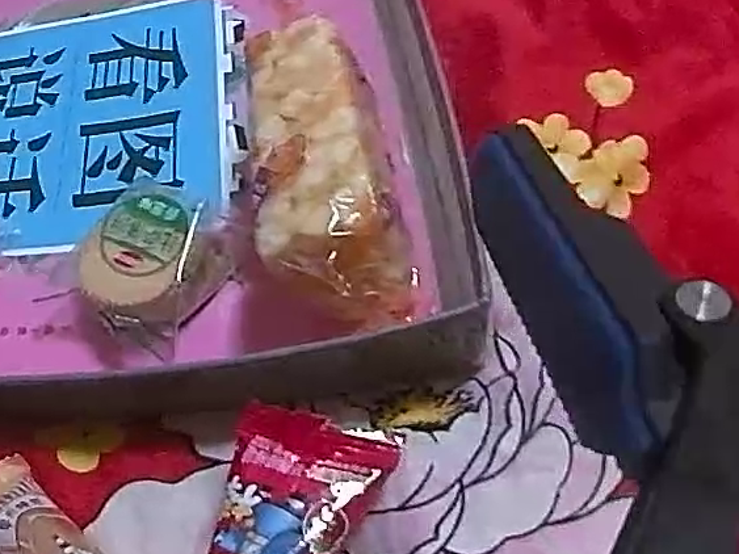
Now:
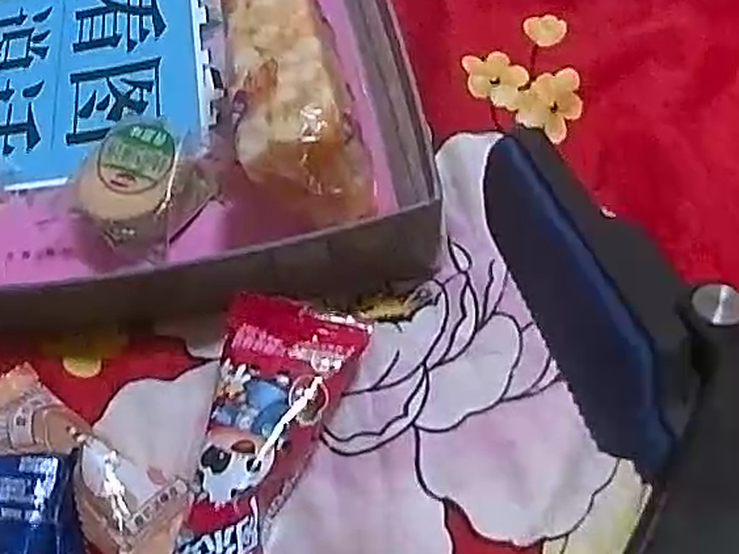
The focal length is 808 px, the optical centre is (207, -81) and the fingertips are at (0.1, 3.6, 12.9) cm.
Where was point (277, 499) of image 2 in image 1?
out of view
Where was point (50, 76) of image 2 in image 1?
[58, 127]
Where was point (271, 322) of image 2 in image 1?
[288, 435]
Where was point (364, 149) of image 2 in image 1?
[404, 235]
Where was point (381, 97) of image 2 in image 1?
[424, 169]
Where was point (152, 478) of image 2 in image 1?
out of view
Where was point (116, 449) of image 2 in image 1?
out of view
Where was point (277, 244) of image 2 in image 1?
[299, 349]
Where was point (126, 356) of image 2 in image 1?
[127, 452]
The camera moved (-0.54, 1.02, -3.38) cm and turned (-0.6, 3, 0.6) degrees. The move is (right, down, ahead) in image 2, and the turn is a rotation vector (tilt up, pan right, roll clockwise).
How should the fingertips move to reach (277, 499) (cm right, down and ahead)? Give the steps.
Same point in image 1: out of view, so can't triangulate
Depth ≈ 16.5 cm
Right of the camera ≈ 1.8 cm
Down from the camera ≈ 14.6 cm
From the fingertips = (right, down, depth) - fingertips = (1.8, 14.6, 16.5) - (0.1, 3.6, 12.9) = (1.7, 11.0, 3.6) cm
Would closing now pinch that exact spot? no
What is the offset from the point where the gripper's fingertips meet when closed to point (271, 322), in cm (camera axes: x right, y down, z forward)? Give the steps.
Same point in image 1: (288, 435)
Lens distortion: too large to triangulate
Depth ≈ 19.4 cm
Right of the camera ≈ 1.7 cm
Down from the camera ≈ 10.6 cm
From the fingertips = (right, down, depth) - fingertips = (1.7, 10.6, 19.4) - (0.1, 3.6, 12.9) = (1.6, 7.0, 6.5) cm
Would closing now pinch that exact spot? no
